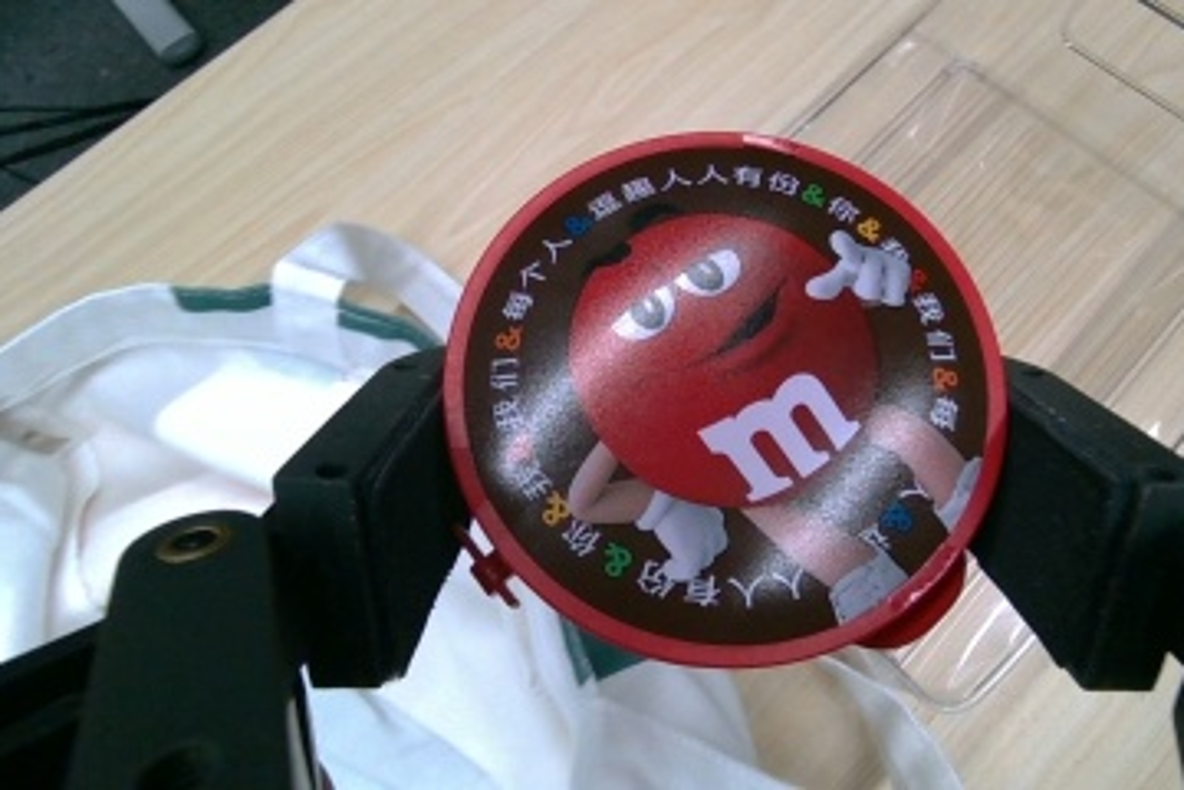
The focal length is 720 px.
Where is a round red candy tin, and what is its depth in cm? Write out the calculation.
Pixel: (725, 393)
Opposite edges: (445, 398), (1004, 398)
Apparent size = 1004 - 445 = 559 px
Real size ≈ 6.9 cm
Distance from the camera = focal length * real size / apparent size = 720 * 6.9 / 559 = 8.9 cm
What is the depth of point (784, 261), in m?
0.091
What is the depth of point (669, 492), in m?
0.085
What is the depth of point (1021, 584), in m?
0.088
